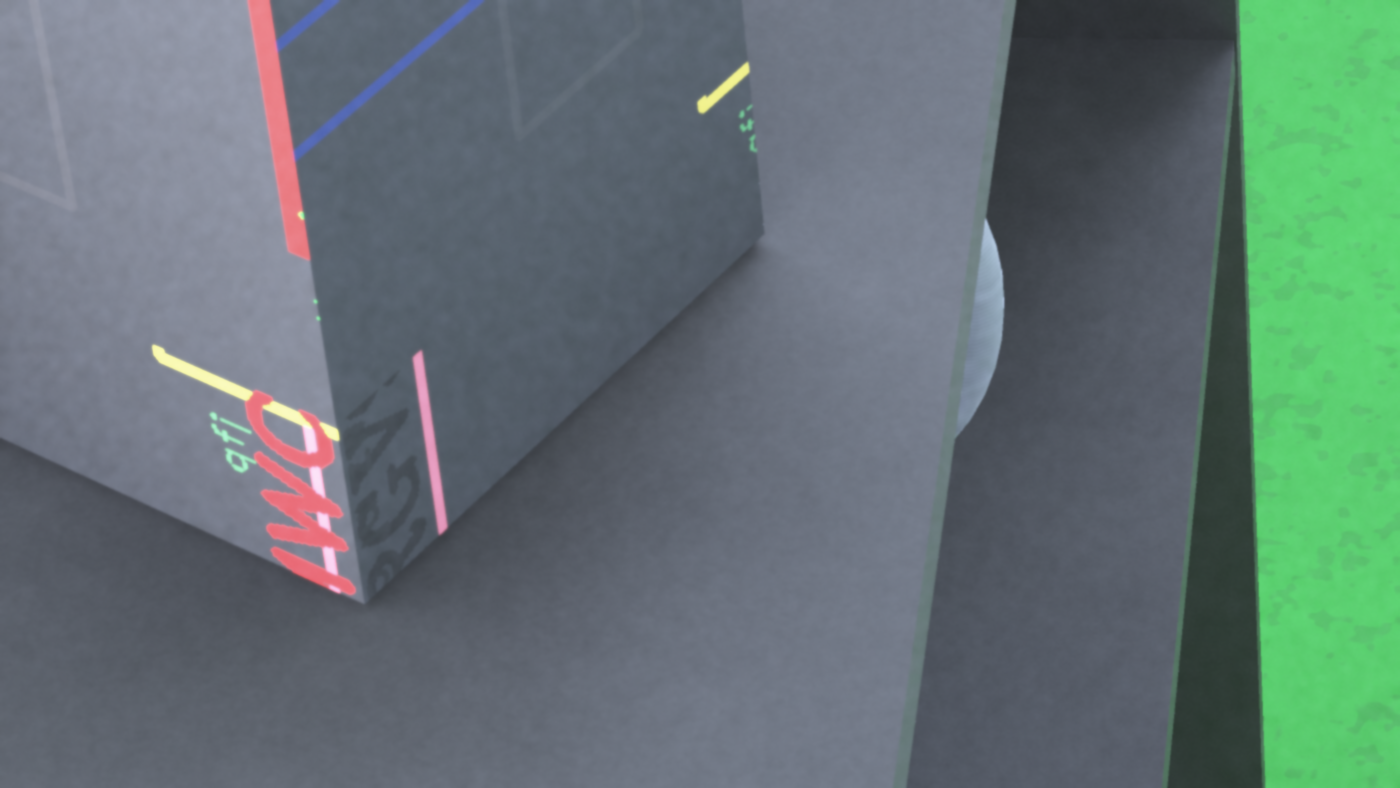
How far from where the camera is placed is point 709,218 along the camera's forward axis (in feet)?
1.993

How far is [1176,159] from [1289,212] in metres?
0.365

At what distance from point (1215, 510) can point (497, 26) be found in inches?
20.69

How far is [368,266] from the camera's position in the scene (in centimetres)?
56.2

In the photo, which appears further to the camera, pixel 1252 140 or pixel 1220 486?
pixel 1252 140

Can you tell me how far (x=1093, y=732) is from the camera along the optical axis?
2.927ft

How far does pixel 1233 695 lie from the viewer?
3.627 feet

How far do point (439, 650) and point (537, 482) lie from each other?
0.024m

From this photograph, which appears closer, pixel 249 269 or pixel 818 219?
pixel 249 269

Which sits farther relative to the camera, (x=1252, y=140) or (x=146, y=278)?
(x=1252, y=140)

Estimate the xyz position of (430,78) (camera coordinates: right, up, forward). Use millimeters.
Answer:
(-24, 28, 560)

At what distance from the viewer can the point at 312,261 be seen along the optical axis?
0.554m

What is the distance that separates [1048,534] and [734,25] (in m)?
0.334

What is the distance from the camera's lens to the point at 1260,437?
4.252 feet

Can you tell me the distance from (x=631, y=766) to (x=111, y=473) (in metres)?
0.064

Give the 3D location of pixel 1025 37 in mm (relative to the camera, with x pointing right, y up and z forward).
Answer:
(53, 58, 1016)

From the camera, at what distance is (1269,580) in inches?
49.72

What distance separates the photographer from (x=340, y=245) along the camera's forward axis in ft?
1.828

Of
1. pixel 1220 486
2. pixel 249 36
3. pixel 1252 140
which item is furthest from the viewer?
pixel 1252 140

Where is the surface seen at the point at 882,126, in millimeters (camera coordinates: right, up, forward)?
(18, 27, 630)

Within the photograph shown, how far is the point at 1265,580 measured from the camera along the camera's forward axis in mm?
1263

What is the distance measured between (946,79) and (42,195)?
105 mm

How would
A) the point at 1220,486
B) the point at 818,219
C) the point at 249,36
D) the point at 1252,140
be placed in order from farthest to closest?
the point at 1252,140, the point at 1220,486, the point at 818,219, the point at 249,36
